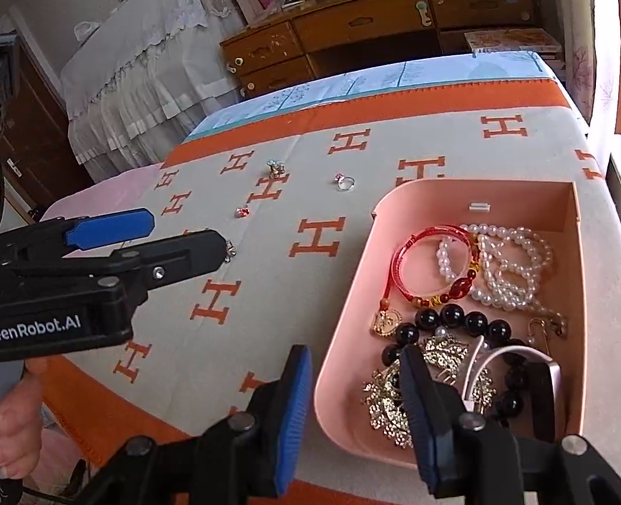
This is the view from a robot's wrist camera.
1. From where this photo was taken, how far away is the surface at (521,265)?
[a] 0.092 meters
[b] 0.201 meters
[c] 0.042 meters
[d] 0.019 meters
b
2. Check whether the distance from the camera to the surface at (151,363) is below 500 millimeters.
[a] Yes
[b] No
a
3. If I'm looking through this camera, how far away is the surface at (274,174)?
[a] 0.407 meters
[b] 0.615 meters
a
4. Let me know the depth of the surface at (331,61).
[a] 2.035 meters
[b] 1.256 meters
b
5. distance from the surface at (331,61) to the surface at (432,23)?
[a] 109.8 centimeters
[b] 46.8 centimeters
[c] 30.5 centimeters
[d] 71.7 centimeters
b
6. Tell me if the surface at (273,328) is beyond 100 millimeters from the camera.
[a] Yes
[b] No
a
